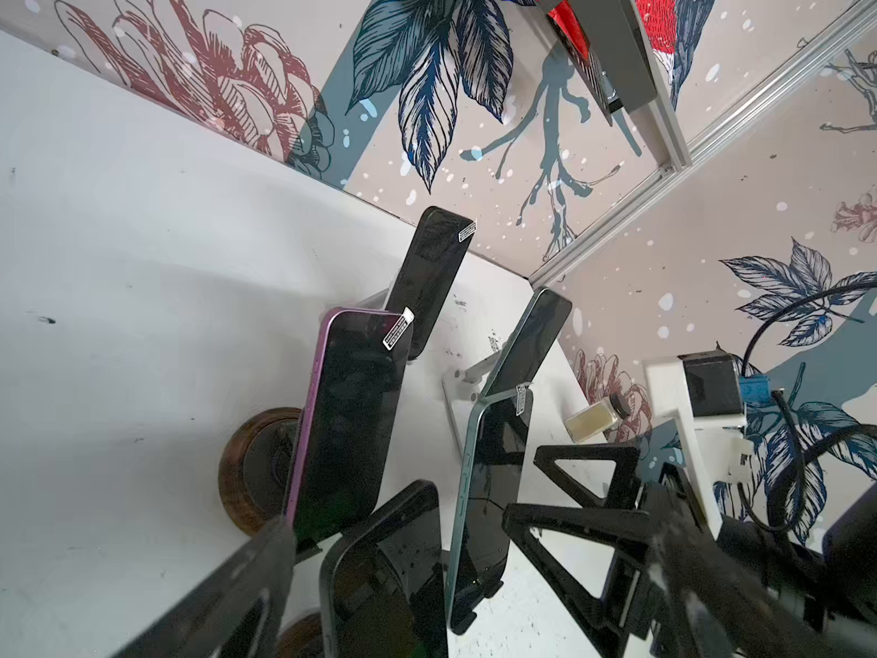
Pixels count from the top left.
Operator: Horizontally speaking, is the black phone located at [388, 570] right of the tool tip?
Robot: no
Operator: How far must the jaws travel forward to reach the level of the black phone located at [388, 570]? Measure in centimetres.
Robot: 4.1
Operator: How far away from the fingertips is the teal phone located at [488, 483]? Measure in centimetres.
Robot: 14.7
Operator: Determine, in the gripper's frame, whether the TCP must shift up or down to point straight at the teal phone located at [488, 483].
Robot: down
